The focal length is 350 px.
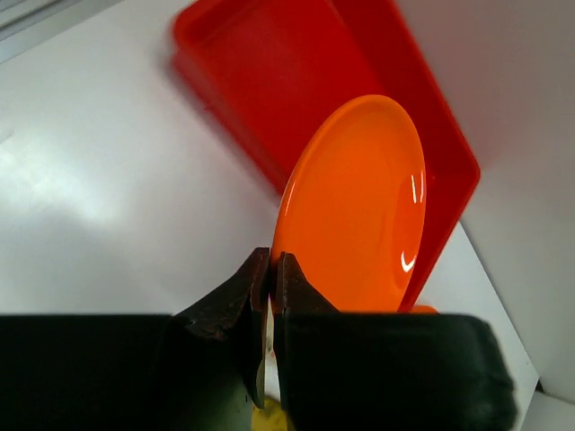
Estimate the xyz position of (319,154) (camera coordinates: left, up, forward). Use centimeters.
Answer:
(-1.5, 2.9, 16.1)

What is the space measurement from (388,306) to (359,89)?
382 mm

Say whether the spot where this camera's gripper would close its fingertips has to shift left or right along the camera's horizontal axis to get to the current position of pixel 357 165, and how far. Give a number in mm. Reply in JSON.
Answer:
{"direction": "right", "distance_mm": 43}

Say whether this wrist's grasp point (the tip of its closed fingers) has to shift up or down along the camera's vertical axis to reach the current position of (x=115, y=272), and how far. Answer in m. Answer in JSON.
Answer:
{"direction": "down", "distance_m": 0.035}

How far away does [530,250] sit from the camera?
2.016 ft

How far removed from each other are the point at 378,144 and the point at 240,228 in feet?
0.811

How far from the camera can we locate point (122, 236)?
0.342m

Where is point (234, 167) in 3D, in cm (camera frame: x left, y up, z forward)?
(6.1, 5.9, 40.8)

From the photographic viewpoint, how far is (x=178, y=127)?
37.2cm

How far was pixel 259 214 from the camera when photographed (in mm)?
426

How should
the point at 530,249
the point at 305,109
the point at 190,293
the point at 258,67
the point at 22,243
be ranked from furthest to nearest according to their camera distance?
the point at 530,249
the point at 305,109
the point at 258,67
the point at 190,293
the point at 22,243

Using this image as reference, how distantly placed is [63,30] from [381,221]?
1.072 ft

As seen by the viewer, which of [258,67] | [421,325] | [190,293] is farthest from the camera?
[258,67]

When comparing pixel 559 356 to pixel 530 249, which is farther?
pixel 559 356

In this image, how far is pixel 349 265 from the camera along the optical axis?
0.196 metres

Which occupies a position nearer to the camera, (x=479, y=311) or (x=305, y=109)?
(x=305, y=109)

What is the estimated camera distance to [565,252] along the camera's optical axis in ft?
1.871

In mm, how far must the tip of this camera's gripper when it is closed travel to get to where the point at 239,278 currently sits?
43

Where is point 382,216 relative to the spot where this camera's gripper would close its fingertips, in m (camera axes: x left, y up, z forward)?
(-0.063, 0.018, 0.062)

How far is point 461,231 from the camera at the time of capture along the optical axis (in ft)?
2.194

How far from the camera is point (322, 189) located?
17.2cm

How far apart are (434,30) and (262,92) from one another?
247 millimetres

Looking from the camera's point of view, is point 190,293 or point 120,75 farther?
point 190,293

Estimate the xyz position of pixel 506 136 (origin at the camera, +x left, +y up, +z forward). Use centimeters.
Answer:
(-31.3, 11.8, 50.0)

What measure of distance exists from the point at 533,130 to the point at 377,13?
261mm

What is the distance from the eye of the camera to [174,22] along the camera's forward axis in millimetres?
291

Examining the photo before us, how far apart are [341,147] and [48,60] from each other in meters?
0.291
